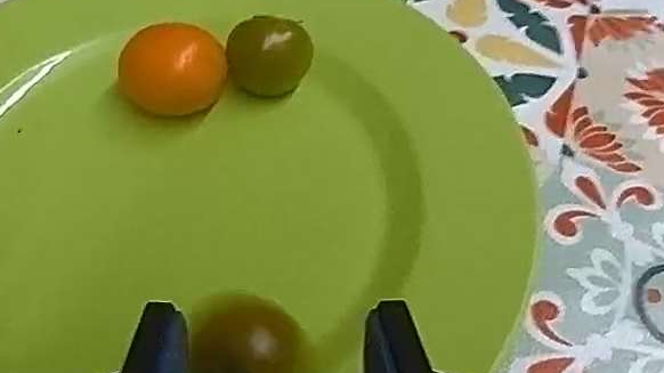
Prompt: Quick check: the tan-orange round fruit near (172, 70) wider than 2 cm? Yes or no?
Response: Yes.

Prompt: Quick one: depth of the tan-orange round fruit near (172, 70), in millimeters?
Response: About 219 mm.

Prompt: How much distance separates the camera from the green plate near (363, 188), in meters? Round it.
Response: About 0.21 m.

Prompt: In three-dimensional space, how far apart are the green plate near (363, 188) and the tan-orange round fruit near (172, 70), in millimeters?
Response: About 70 mm.

